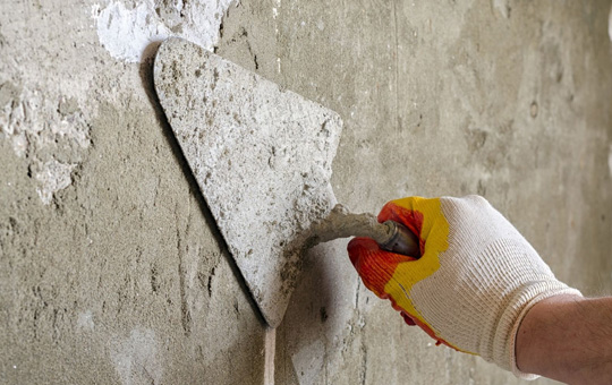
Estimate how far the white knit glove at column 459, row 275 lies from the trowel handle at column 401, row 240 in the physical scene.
Approximately 5.5 centimetres
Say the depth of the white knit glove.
Approximately 64.5 centimetres
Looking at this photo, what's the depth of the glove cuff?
Approximately 62.5 centimetres
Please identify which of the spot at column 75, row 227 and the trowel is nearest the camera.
The spot at column 75, row 227
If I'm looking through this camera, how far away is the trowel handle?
Approximately 67.6 centimetres
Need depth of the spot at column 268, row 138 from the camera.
Approximately 65.8 centimetres
